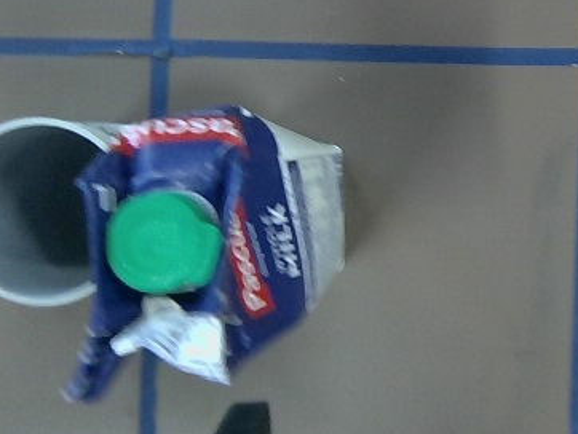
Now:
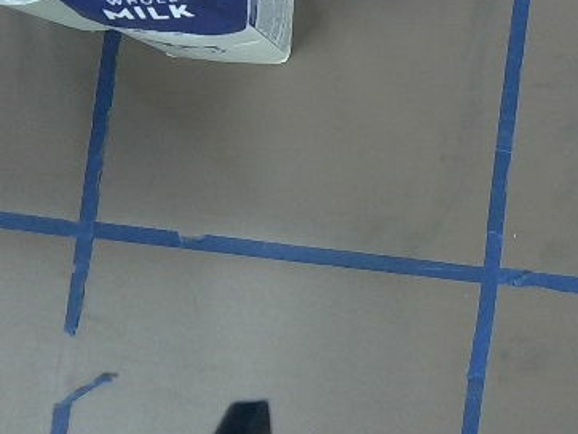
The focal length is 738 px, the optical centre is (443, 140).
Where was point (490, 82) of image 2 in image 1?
[561, 268]
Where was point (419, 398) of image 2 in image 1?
out of view
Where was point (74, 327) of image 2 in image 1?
out of view
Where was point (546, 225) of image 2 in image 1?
out of view
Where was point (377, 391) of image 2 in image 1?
out of view
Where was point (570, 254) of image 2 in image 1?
out of view
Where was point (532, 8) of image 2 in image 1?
out of view
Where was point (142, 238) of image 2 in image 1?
out of view
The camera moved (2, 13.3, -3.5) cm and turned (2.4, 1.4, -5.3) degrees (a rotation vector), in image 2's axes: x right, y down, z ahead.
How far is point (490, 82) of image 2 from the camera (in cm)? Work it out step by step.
In image 1: (561, 268)
Lens distortion: small
With the camera's turn undone = (561, 268) rotated by (-2.4, -1.4, 5.3) degrees = (530, 309)
Disparity in y = 309 − 82 = 227 px
Pixels from centre = 309 − 140 = 169 px
Depth = (focal length × move down − pixels from centre × move ahead) / disparity = (738 × 13.3 − 169 × (-3.5)) / 227 = (9815.4 − (-591.5)) / 227 = 10406.9 / 227 = 45.8 cm
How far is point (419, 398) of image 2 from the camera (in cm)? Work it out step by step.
In image 1: out of view, so can't triangulate
Depth ≈ 45.2 cm
